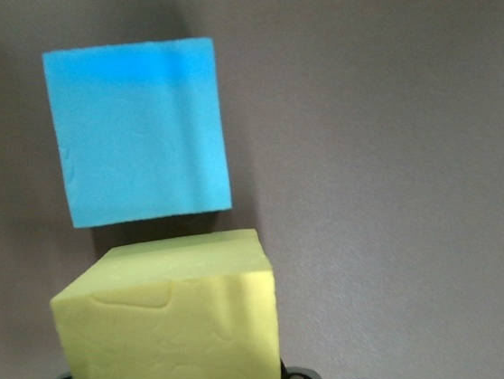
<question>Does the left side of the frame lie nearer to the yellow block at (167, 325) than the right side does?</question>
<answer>Yes</answer>
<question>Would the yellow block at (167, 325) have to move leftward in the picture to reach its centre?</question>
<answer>No</answer>
